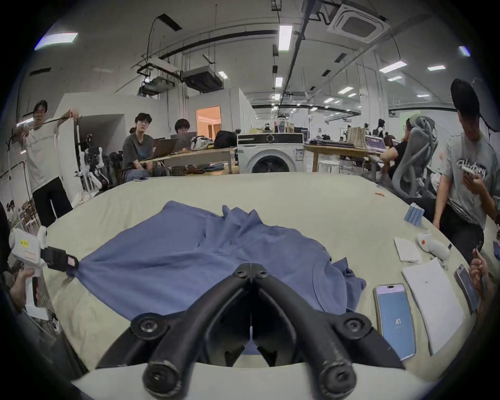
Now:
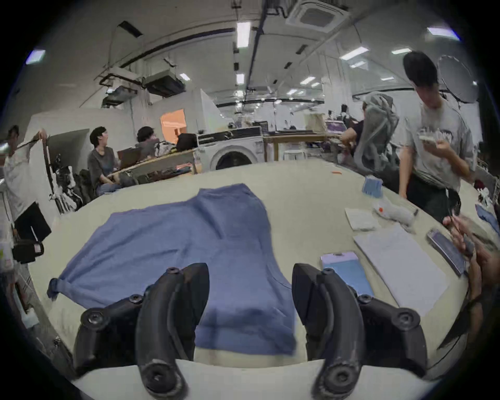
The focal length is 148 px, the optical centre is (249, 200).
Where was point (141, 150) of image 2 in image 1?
[176, 142]
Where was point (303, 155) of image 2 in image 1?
[338, 167]
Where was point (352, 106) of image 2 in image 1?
[388, 121]
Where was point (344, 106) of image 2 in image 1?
[381, 121]
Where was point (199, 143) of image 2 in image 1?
[238, 142]
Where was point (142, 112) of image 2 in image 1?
[178, 105]
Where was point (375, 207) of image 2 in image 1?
[418, 239]
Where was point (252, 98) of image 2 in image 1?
[288, 102]
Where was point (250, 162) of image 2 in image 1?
[288, 168]
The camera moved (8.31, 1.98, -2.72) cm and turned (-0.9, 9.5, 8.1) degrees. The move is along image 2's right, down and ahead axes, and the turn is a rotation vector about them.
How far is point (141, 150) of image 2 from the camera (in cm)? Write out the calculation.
Same point in image 1: (176, 142)
Lens distortion: too large to triangulate
Estimated depth ~ 129.5 cm
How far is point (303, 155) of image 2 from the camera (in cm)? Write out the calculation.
Same point in image 1: (338, 167)
Lens distortion: too large to triangulate
Estimated depth ~ 221.1 cm
